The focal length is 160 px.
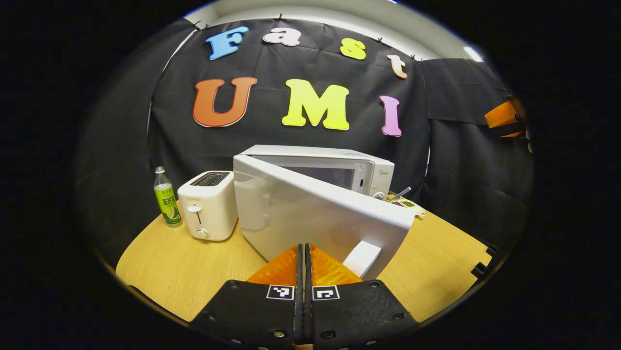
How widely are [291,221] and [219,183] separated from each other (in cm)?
25.1

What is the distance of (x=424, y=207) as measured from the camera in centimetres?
86.8

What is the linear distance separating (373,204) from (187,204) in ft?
1.15

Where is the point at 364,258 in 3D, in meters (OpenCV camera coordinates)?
(0.044, 0.074, 0.104)

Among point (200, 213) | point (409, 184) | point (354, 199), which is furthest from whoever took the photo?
point (409, 184)

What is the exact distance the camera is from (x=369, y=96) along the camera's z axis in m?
0.72

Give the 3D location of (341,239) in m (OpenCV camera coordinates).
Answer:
(0.031, 0.066, 0.133)

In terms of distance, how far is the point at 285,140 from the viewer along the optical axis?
661mm

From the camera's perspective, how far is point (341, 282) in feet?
0.25

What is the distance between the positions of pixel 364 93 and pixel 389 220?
864mm

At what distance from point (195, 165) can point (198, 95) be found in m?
0.36

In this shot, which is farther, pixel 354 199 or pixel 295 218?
pixel 295 218

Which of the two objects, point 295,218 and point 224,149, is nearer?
point 295,218

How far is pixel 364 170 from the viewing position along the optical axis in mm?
378

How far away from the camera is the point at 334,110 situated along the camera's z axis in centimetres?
69.1

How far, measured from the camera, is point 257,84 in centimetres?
55.4

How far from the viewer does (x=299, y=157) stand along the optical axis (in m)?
0.33

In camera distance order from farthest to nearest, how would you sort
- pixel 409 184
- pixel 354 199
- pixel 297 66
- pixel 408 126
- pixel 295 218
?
pixel 409 184, pixel 408 126, pixel 297 66, pixel 295 218, pixel 354 199

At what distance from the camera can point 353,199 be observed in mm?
128

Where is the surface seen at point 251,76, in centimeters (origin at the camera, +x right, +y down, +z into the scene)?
(-26.6, -52.8, 53.1)

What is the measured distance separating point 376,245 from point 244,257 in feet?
0.95

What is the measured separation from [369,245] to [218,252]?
1.066ft
